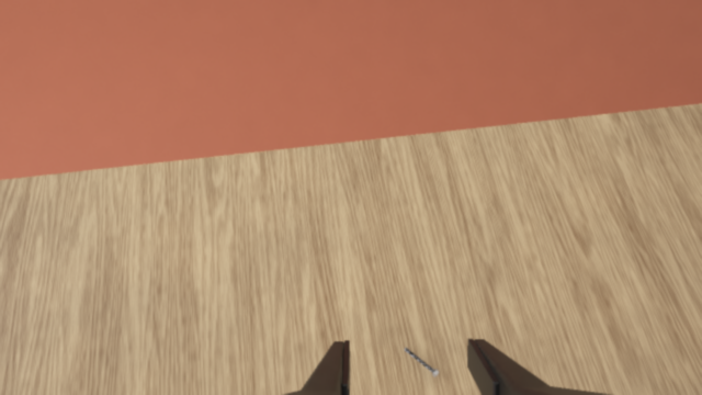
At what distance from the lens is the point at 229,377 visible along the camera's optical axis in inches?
10.50

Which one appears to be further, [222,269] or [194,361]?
[222,269]

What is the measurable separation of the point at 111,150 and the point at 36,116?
0.978 feet

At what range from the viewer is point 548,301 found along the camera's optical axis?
302 mm

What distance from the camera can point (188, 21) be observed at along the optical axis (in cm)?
157.6

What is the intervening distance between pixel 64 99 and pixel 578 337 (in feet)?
5.48

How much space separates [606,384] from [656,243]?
0.12 m

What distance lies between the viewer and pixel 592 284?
0.31 metres

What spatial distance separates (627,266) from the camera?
31.7cm

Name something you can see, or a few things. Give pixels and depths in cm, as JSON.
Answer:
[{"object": "bolt", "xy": [422, 362], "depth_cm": 27.6}]

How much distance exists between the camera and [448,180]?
0.34 m

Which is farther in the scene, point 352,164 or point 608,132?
point 608,132

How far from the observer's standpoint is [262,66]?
1.52 meters

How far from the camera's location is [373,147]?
343 mm

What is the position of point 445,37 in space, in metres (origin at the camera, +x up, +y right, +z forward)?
(0.650, 0.386, 1.636)

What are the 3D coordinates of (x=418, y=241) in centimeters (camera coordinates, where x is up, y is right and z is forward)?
(-3.5, 5.2, 31.3)

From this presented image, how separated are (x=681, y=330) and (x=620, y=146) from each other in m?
0.16

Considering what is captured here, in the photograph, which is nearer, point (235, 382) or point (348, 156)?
point (235, 382)
